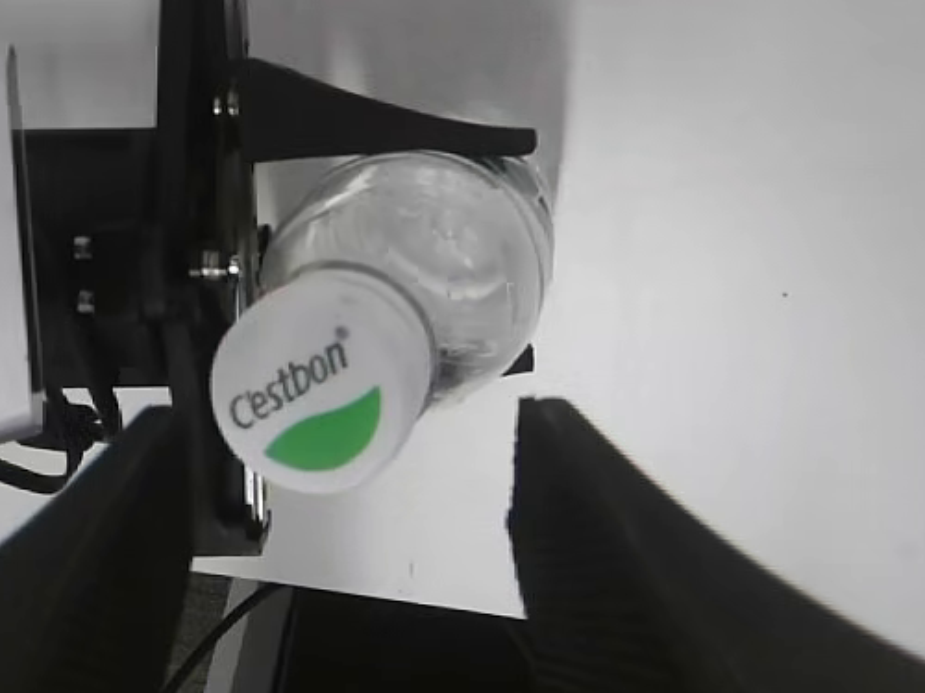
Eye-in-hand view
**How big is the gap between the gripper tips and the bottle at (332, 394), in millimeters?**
17 millimeters

